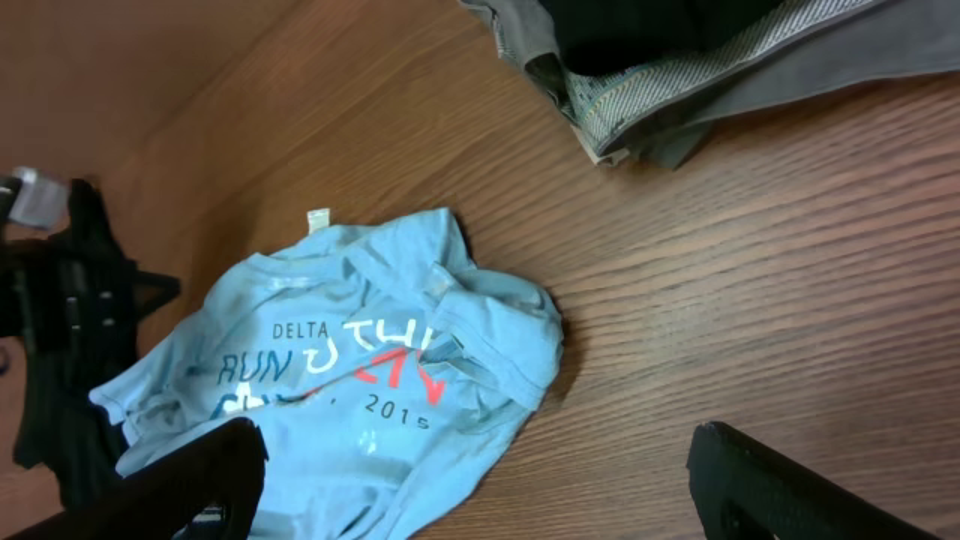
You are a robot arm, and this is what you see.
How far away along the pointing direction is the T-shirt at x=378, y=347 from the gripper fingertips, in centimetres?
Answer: 25.5 cm
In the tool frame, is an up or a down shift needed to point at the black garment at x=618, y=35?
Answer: Up
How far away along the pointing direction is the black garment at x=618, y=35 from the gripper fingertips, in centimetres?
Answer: 15.5 cm
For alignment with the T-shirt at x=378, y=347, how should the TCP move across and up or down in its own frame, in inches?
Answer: 3.1 in to the left and 5.8 in down
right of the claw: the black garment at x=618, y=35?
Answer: Yes
